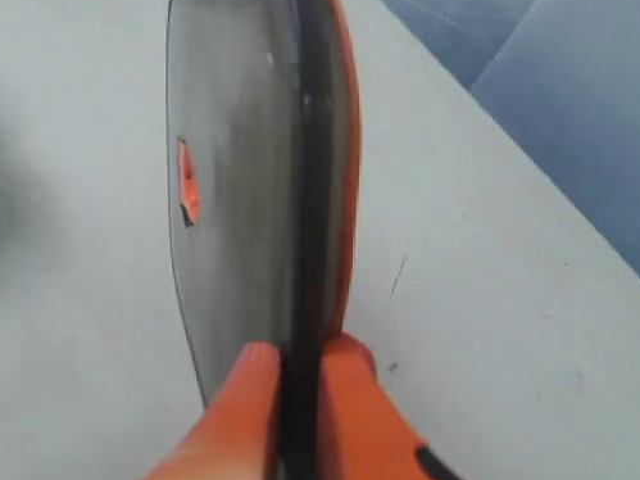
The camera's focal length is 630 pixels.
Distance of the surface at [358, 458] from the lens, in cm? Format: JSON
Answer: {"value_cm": 7.8}
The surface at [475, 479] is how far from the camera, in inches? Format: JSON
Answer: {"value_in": 14.2}
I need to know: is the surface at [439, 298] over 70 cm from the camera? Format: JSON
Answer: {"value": false}
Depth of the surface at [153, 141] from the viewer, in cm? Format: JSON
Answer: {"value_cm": 38.6}
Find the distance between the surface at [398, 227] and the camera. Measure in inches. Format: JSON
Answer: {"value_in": 15.8}
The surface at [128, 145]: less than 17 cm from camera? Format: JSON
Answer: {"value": false}
